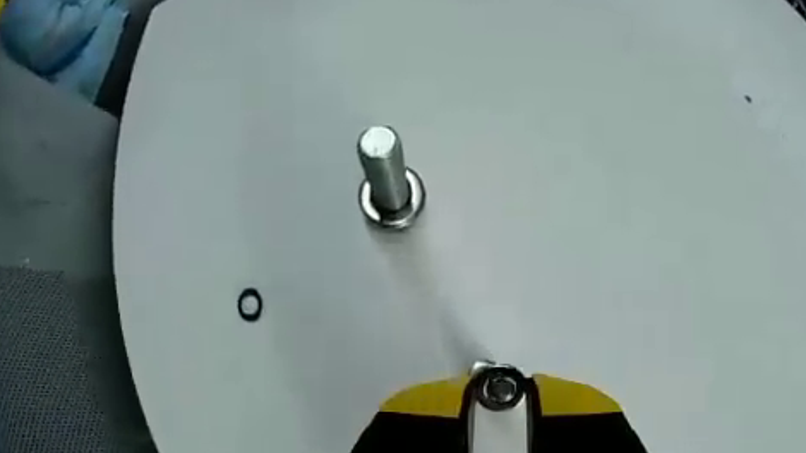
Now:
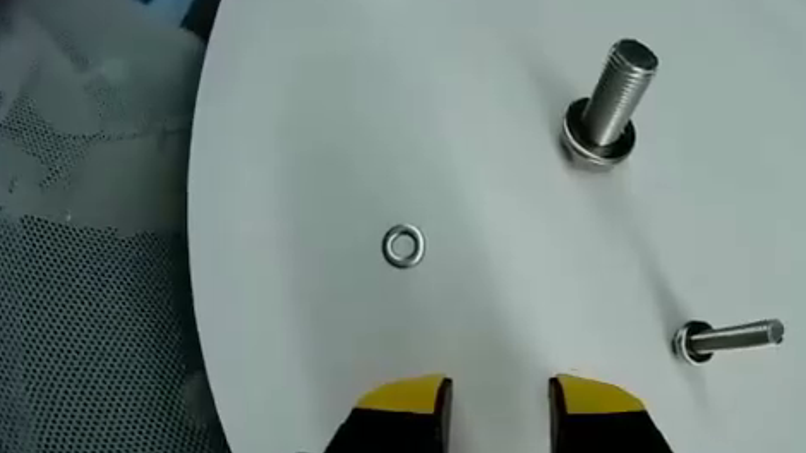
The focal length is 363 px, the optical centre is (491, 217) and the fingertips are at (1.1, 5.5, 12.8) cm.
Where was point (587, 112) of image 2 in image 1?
[370, 187]
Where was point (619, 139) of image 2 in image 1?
[405, 204]
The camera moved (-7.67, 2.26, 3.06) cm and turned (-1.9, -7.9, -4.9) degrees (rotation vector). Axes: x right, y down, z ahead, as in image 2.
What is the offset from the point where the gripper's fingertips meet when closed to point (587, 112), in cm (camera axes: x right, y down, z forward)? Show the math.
Same point in image 1: (370, 187)
Lens distortion: small
With the camera's turn undone = (370, 187) rotated by (1.9, 7.9, 4.9) degrees = (426, 168)
Shift in x = 426 − 587 = -161 px
Pixels from centre = 426 − 491 = -65 px
Depth = (focal length × move right − pixels from centre × move ahead) / shift = (363 × (-7.67) − (-65) × 3.06) / (-161) = (-2784.21 − (-198.9)) / (-161) = -2585.31 / (-161) = 16.1 cm
Right of the camera ≈ 4.5 cm
Down from the camera ≈ -4.9 cm
Offset = (right, down, depth) − fingertips = (4.5, -4.9, 16.1) − (1.1, 5.5, 12.8) = (3.4, -10.4, 3.3) cm
Would the fingertips close on that exact spot? no
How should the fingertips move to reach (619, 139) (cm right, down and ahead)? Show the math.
Same point in image 1: (405, 204)
Lens distortion: small
With the camera's turn undone = (405, 204) rotated by (1.9, 7.9, 4.9) degrees = (458, 187)
Shift in x = 458 − 619 = -161 px
Pixels from centre = 458 − 491 = -33 px
Depth = (focal length × move right − pixels from centre × move ahead) / shift = (363 × (-7.67) − (-33) × 3.06) / (-161) = (-2784.21 − (-100.98)) / (-161) = -2683.23 / (-161) = 16.7 cm
Right of the camera ≈ 6.3 cm
Down from the camera ≈ -3.8 cm
Offset = (right, down, depth) − fingertips = (6.3, -3.8, 16.7) − (1.1, 5.5, 12.8) = (5.2, -9.3, 3.9) cm
Would the fingertips close on that exact spot? no
